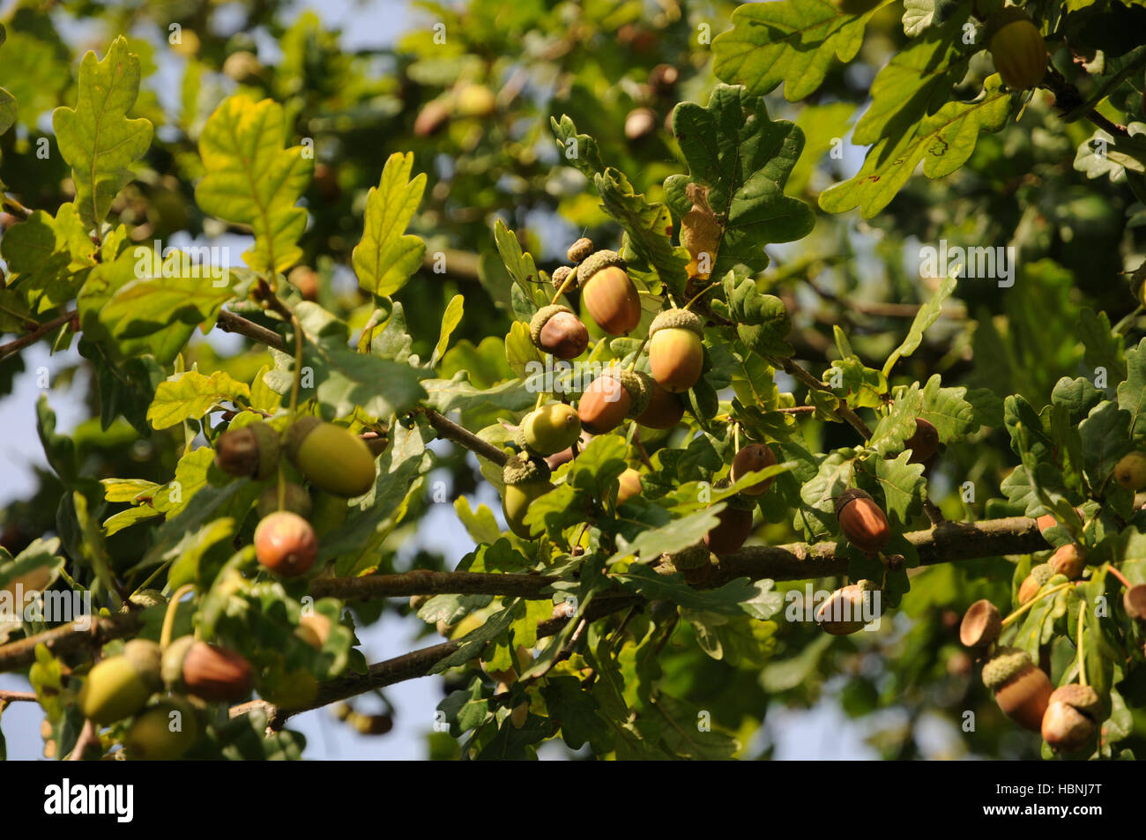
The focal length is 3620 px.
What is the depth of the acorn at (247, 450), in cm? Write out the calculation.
Edge pixels: (215, 450), (280, 450)
True span ~ 2.1 cm
Span in pixels = 280 - 215 = 65 px
Distance = focal length * true span / span in pixels = 3620 * 2.1 / 65 = 117.0 cm
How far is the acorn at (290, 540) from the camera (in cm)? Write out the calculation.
Edge pixels: (285, 511), (285, 578)
True span ~ 2.1 cm
Span in pixels = 578 - 511 = 67 px
Distance = focal length * true span / span in pixels = 3620 * 2.1 / 67 = 113.5 cm
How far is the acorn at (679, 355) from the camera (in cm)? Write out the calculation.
Edge pixels: (675, 307), (675, 393)
True span ~ 2.9 cm
Span in pixels = 393 - 307 = 86 px
Distance = focal length * true span / span in pixels = 3620 * 2.9 / 86 = 122.1 cm
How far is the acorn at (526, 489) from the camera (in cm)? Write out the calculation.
Edge pixels: (543, 458), (512, 532)
True span ~ 2.8 cm
Span in pixels = sqrt((543 - 512)**2 + (532 - 458)**2) = 80 px
Distance = focal length * true span / span in pixels = 3620 * 2.8 / 80 = 126.7 cm
